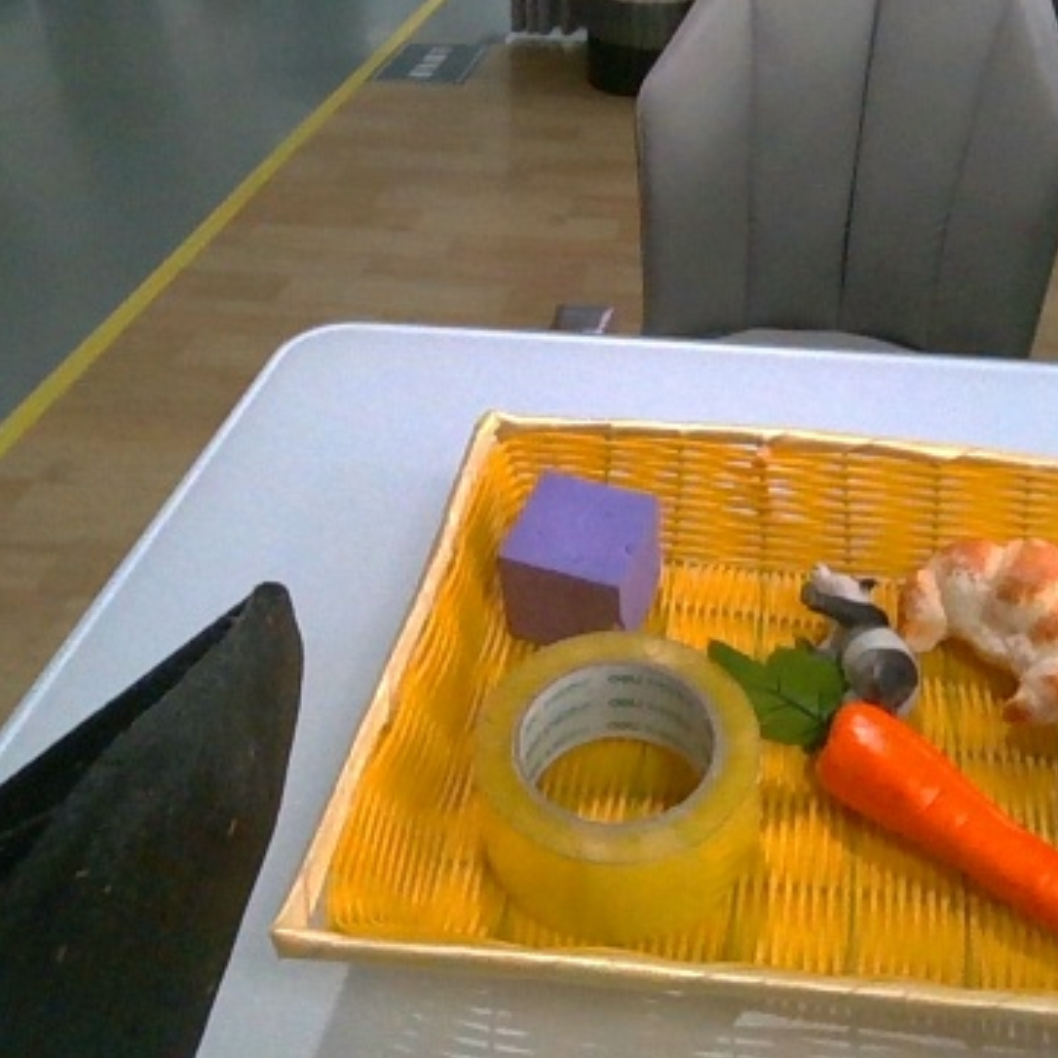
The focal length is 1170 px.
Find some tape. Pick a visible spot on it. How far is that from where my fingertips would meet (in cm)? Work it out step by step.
Where the fingertips would meet: at (750, 632), depth ≈ 10.2 cm
Tape: at (629, 881), depth ≈ 41.0 cm
Forward = object depth - fingertip depth = 41.0 - 10.2 = 30.8 cm
Right of the fingertips ≈ -1.6 cm
Down from the fingertips ≈ 15.3 cm
Total distance = √(forward² + right² + down²) = √(30.8² + (-1.6)² + 15.3²) = 34.4 cm
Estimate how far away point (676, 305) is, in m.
1.293
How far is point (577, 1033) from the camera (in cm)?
41.6
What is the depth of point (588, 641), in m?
0.489
